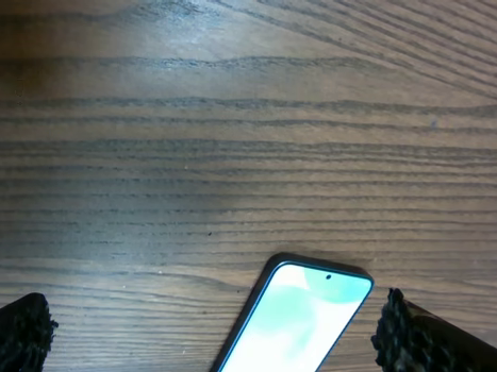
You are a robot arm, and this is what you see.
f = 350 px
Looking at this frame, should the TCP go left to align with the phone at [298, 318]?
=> nope
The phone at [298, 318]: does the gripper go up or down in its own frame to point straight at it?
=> The gripper should go down.
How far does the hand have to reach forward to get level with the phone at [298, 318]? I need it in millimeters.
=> Estimated 85 millimeters.
